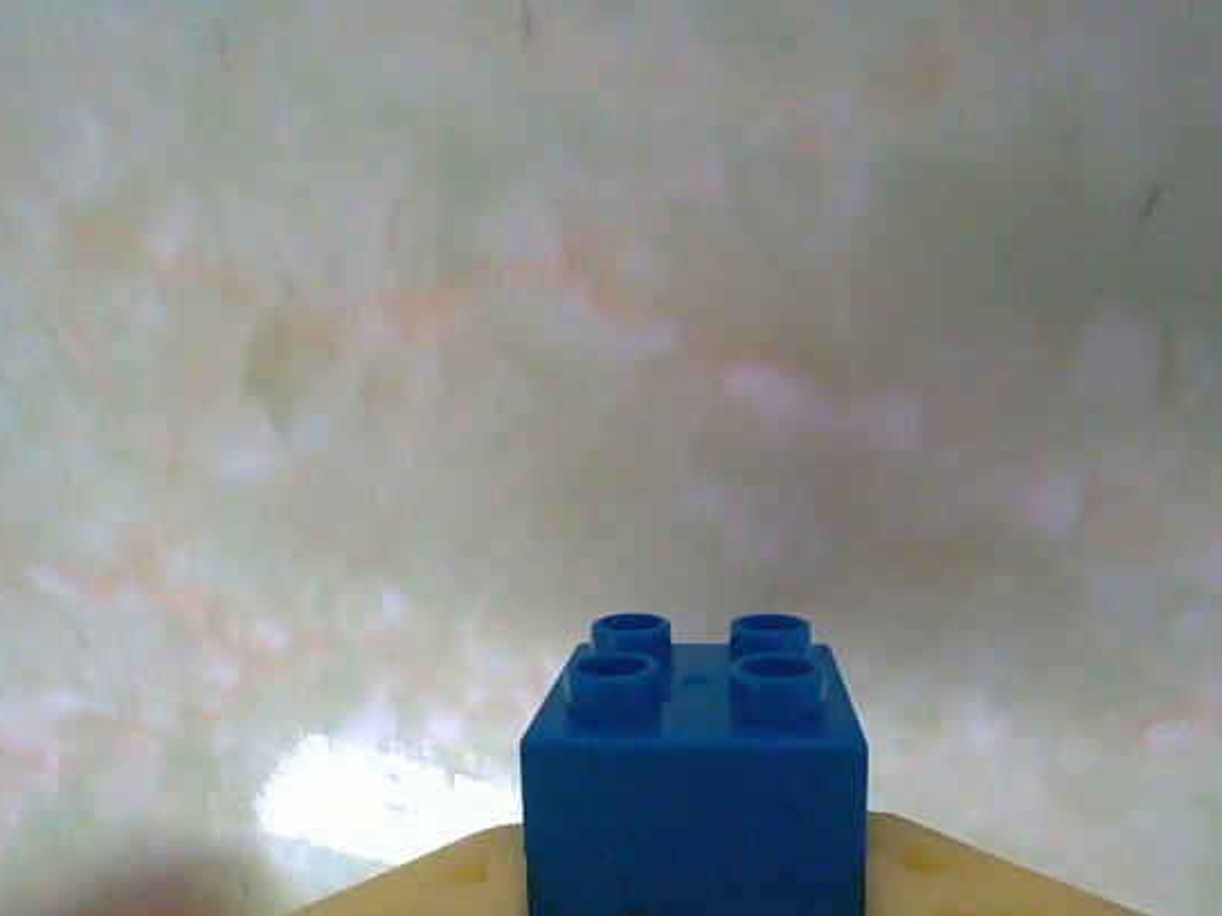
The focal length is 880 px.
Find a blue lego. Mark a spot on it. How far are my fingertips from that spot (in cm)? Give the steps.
Where the fingertips would meet: at (693, 866), depth ≈ 9.3 cm
Blue lego: at (694, 775), depth ≈ 7.9 cm
Ahead = object depth − fingertip depth = 7.9 − 9.3 = -1.4 cm
Right of the fingertips ≈ 0.0 cm
Down from the fingertips ≈ -1.4 cm
Straight-line distance = √(ahead² + right² + down²) = √((-1.4)² + 0.0² + (-1.4)²) = 2.0 cm
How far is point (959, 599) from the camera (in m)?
0.150
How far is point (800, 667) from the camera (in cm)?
8.9
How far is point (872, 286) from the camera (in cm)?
14.6
